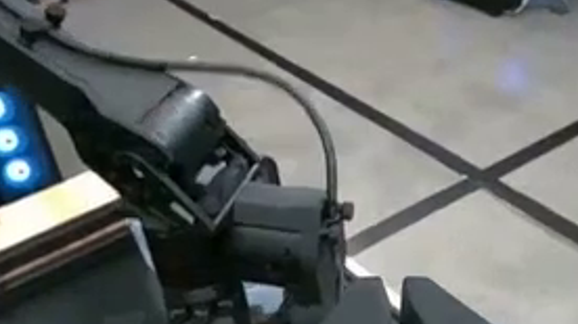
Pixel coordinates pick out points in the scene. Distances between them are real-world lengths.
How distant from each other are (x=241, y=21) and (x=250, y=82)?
0.728m

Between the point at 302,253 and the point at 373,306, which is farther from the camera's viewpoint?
the point at 302,253

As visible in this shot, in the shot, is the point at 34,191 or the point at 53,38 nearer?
the point at 53,38

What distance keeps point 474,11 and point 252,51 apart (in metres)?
1.140

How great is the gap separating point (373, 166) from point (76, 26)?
2.210 meters

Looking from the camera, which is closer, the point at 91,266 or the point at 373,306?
the point at 373,306

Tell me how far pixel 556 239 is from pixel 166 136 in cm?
177.0

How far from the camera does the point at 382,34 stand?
332.6 centimetres

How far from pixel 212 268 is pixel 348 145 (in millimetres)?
2086

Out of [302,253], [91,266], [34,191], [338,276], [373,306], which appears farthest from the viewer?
[34,191]

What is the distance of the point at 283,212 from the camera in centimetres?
41.1

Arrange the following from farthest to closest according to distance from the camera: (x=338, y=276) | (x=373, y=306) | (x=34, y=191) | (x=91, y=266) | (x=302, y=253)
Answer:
(x=34, y=191) > (x=91, y=266) > (x=338, y=276) > (x=302, y=253) > (x=373, y=306)

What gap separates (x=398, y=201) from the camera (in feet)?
7.154

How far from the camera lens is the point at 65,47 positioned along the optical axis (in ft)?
1.404

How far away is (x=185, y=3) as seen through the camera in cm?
399.7

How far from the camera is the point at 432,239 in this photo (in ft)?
6.558

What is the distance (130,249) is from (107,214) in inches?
2.41

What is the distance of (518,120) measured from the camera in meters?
2.511

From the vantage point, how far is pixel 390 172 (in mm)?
2328

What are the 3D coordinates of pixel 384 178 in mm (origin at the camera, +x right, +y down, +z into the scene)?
(327, 58, 2295)

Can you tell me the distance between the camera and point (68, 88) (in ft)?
1.349

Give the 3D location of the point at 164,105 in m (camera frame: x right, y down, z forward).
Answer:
(-0.073, -0.033, 0.414)

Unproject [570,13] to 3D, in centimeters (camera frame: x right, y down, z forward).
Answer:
(139.2, -73.2, 329.2)
